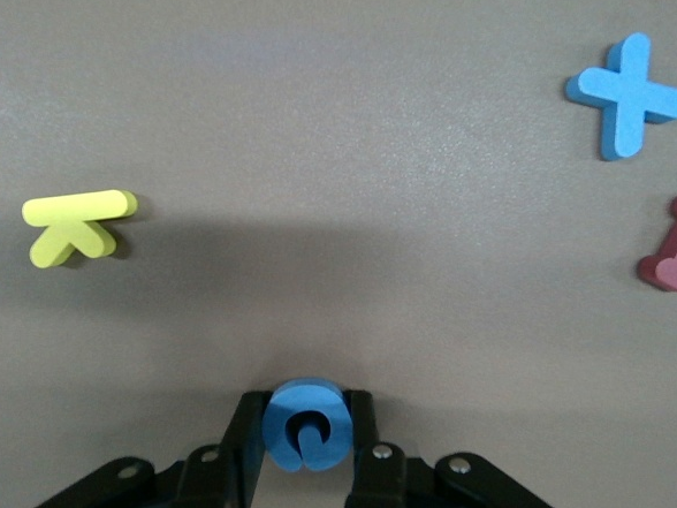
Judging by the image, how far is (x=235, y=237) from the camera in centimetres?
14.8

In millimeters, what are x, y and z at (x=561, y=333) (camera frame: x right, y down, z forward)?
(77, 28, 154)

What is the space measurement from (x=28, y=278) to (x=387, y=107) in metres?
0.133

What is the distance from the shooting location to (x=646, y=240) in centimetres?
15.1

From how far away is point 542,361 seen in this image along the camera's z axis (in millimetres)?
155

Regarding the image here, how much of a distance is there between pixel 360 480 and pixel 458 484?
0.074 ft

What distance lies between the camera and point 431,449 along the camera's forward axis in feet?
0.518

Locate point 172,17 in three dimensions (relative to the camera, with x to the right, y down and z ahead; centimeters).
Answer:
(-5.3, -7.5, 14.0)

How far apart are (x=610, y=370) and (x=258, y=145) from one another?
0.473 feet

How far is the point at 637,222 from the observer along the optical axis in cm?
15.1

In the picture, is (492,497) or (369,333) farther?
(369,333)

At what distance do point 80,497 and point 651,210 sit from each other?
0.609ft

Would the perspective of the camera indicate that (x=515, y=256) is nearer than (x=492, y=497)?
No

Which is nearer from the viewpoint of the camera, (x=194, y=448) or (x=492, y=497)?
(x=492, y=497)

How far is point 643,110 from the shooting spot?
13.8 cm

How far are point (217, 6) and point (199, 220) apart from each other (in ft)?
0.224

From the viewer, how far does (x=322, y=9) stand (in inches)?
5.55

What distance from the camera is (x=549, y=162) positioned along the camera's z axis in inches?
5.82

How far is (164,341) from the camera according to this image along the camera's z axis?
152mm

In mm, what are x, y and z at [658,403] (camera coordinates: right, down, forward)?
(114, 53, 158)

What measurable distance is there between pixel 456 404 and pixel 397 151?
0.295ft
